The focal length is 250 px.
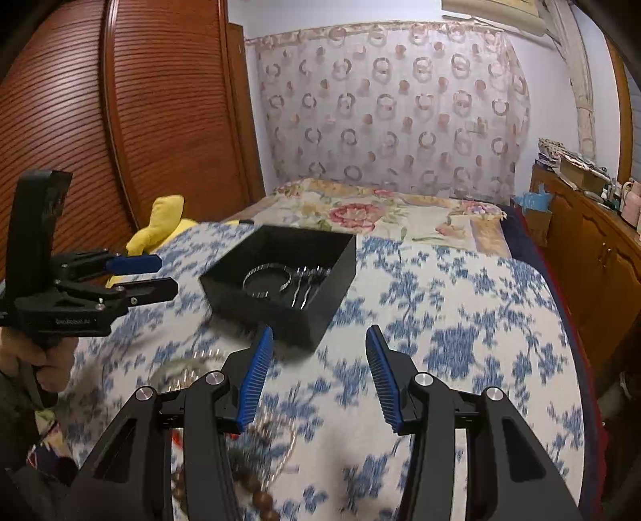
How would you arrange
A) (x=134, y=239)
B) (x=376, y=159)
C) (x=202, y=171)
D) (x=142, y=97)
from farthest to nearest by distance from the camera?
1. (x=376, y=159)
2. (x=202, y=171)
3. (x=142, y=97)
4. (x=134, y=239)

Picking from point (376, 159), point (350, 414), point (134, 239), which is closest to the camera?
point (350, 414)

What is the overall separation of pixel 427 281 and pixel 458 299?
46 millimetres

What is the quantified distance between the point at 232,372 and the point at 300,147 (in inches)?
89.42

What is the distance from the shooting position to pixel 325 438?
150mm

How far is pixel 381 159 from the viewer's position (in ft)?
6.114

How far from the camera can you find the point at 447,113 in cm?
142.8

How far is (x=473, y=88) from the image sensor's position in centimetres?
120.2

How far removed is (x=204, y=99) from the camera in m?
0.891

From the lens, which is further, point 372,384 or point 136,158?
point 136,158

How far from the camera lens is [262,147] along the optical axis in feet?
6.833

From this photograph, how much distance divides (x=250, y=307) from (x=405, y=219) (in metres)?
0.991

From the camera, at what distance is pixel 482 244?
83.2 centimetres

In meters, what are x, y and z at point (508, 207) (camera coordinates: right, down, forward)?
(1.081, -0.358, 1.076)

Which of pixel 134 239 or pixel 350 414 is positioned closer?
pixel 350 414

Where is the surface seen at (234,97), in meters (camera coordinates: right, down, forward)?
(-0.462, -0.944, 1.054)

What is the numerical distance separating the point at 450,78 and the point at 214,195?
1.871 m

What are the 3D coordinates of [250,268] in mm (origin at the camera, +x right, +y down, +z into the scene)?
(-87, -3, 308)

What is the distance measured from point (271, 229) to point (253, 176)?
4.225ft

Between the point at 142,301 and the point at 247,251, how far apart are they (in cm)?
16.5

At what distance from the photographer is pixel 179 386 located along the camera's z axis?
189mm

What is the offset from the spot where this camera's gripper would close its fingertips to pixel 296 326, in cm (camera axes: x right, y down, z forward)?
(-2.0, 0.9, 7.1)

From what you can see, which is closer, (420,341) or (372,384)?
(372,384)

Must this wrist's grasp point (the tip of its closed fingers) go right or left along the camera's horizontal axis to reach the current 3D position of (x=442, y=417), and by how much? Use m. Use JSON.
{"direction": "right", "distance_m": 0.035}

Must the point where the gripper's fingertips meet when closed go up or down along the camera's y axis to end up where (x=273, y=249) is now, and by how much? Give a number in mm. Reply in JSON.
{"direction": "up", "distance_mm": 64}

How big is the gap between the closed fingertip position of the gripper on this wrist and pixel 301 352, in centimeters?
10.0

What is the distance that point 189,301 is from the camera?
292 mm
